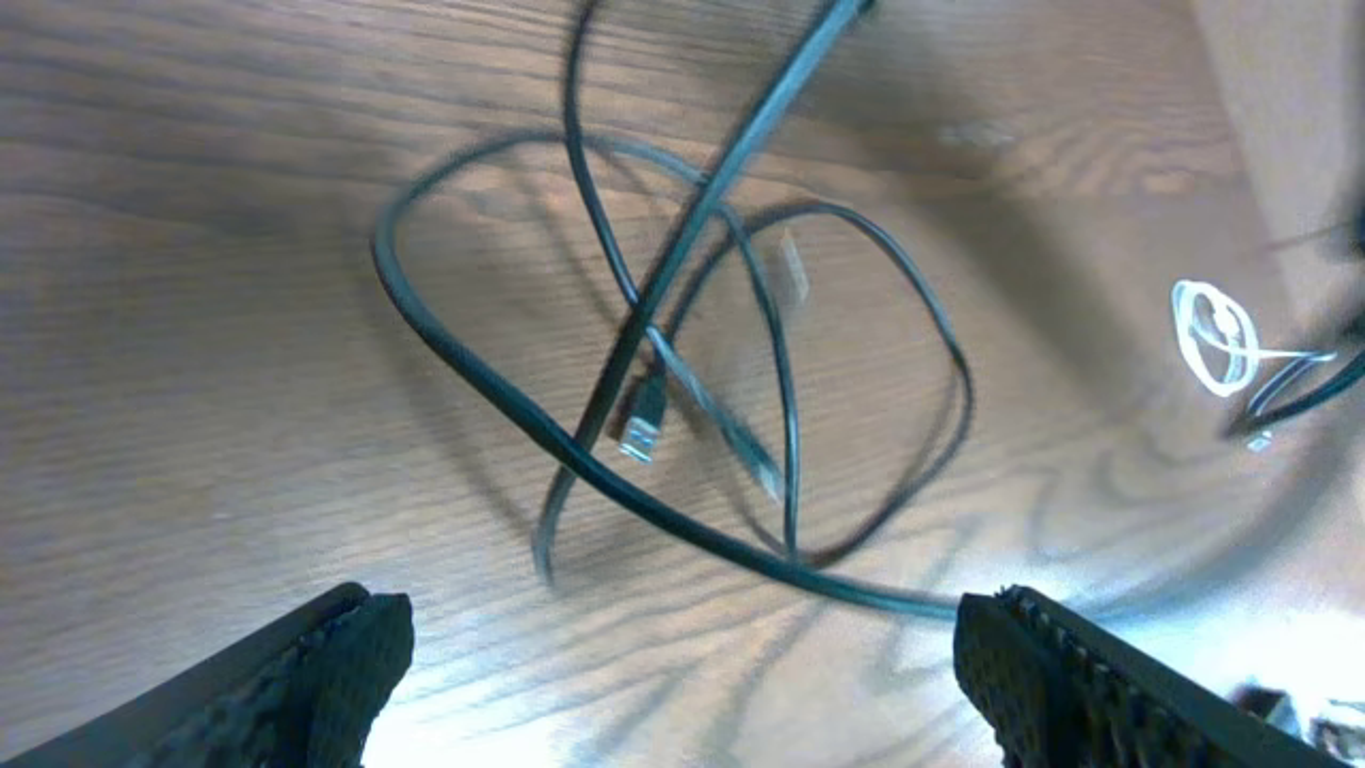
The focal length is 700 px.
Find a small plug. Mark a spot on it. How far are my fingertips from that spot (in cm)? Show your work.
Where the fingertips would meet: pixel (680, 630), depth ~ 9.5 cm
Small plug: pixel (647, 408), depth ~ 27.9 cm
Forward = object depth - fingertip depth = 27.9 - 9.5 = 18.4 cm
Right of the fingertips ~ -1.5 cm
Down from the fingertips ~ -2.4 cm
Total distance = sqrt(forward**2 + right**2 + down**2) = sqrt(18.4**2 + (-1.5)**2 + (-2.4)**2) = 18.6 cm
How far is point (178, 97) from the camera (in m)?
0.211
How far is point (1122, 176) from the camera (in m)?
0.567
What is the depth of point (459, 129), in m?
0.259
